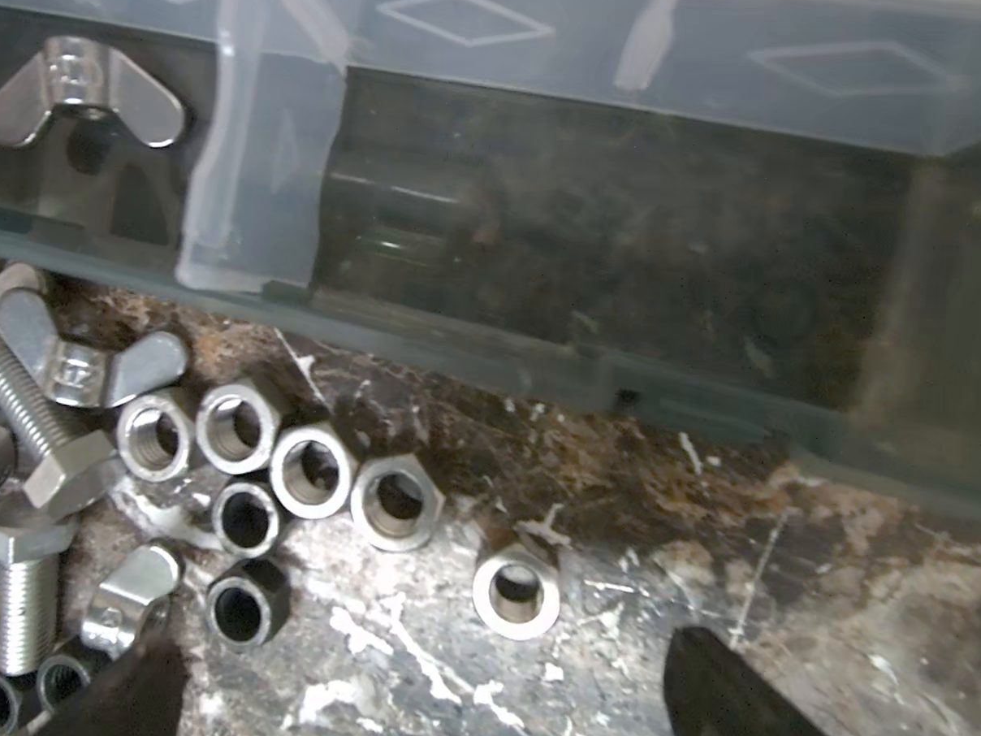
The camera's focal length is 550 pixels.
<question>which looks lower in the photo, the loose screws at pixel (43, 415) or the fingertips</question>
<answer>The fingertips</answer>
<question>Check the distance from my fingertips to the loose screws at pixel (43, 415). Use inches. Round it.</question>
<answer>5in</answer>
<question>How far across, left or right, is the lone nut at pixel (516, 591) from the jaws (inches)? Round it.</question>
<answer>Right: 1in</answer>
